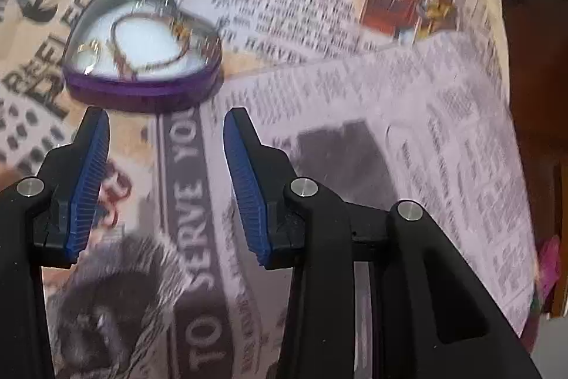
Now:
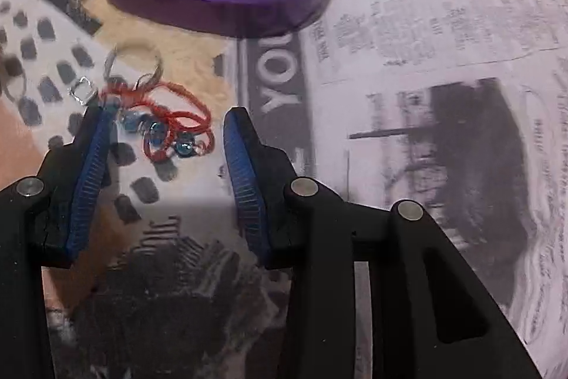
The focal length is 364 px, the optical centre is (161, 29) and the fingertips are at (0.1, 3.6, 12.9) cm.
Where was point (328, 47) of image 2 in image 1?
[218, 116]
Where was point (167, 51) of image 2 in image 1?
[112, 125]
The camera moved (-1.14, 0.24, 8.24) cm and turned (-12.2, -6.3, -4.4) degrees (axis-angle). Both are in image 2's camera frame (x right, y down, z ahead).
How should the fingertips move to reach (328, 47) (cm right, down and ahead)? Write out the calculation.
Match in image 1: (218, 116)
Lens distortion: too large to triangulate
Estimated depth ≈ 14.2 cm
Right of the camera ≈ 7.0 cm
Down from the camera ≈ 0.8 cm
From the fingertips = (right, down, depth) − fingertips = (7.0, 0.8, 14.2) − (0.1, 3.6, 12.9) = (6.9, -2.8, 1.3) cm
Between the fingers? no
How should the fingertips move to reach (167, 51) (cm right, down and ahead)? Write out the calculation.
Match in image 1: (112, 125)
Lens distortion: too large to triangulate
Estimated depth ≈ 14.3 cm
Right of the camera = (x − centre x) × depth / focal length = (167 − 161) × 14.3 / 364 = 0.2 cm
Down from the camera = (y − centre y) × depth / focal length = (51 − 29) × 14.3 / 364 = 0.9 cm
From the fingertips = (right, down, depth) − fingertips = (0.2, 0.9, 14.3) − (0.1, 3.6, 12.9) = (0.1, -2.7, 1.4) cm
Between the fingers? no
